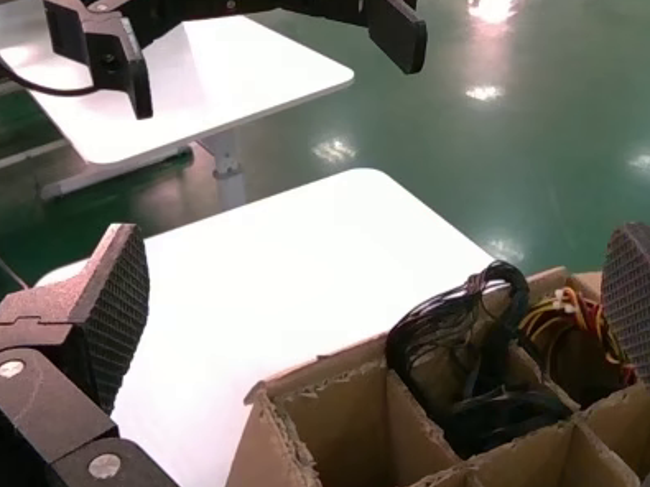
Is the surface at column 456, row 2 further away from the camera than the white tabletop @ column 282, row 282? (Y/N) -> Y.
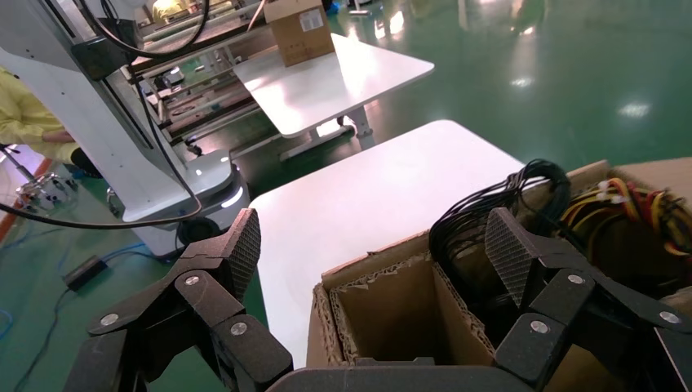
Is the surface at column 279, row 207 further away from the camera than the surface at column 496, row 100? (Y/N) -> N.
